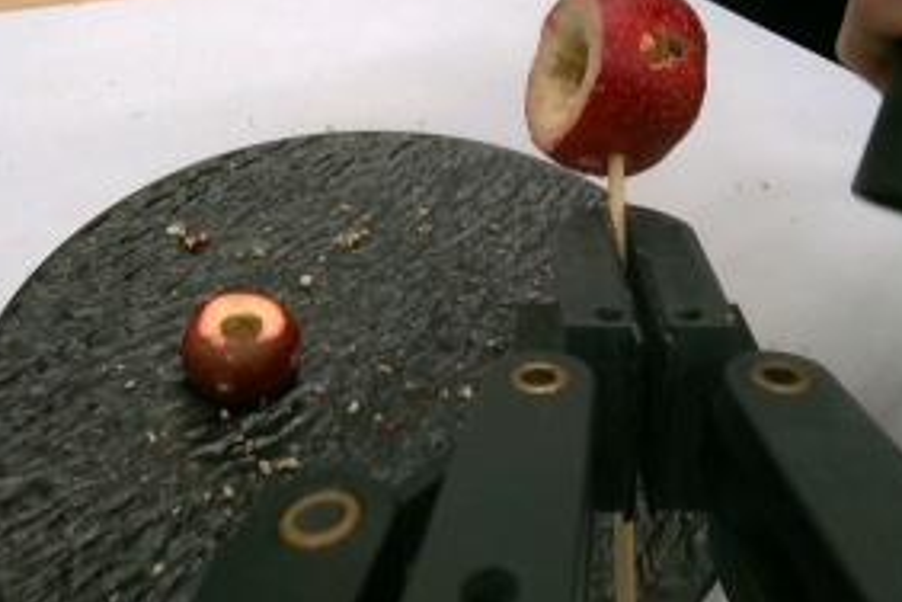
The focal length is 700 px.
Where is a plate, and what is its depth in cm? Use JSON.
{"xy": [62, 373], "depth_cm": 17.4}
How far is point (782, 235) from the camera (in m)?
0.312
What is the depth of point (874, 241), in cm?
32.2
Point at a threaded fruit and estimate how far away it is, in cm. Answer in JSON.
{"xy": [615, 72], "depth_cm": 8.4}
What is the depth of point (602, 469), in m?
0.079
